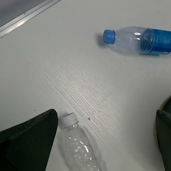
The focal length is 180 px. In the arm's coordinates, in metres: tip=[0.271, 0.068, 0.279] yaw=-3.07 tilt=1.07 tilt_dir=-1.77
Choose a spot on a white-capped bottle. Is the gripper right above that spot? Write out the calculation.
White-capped bottle: at (86, 162)
Going straight down, the gripper lands at: (58, 114)
Offset right in the image ~ 0.064 m
Offset up in the image ~ -0.109 m
Image right, in the arm's axes = (cos(yaw), sin(yaw)) = (cos(-3.07), sin(-3.07)) = (-0.997, -0.072)
Image up, in the arm's axes = (-sin(yaw), cos(yaw)) = (0.072, -0.997)
Move = offset right * image right + offset up * image up = 0.064 * (-0.997, -0.072) + (-0.109) * (0.072, -0.997) = (-0.072, 0.104) m
Goal = tip + move = (0.271, 0.068) + (-0.072, 0.104) = (0.199, 0.172) m
Length of the move = sqrt((-0.072)**2 + 0.104**2) = 0.126 m
Lined up (within 0.02 m)? 0.126 >= 0.02, so no
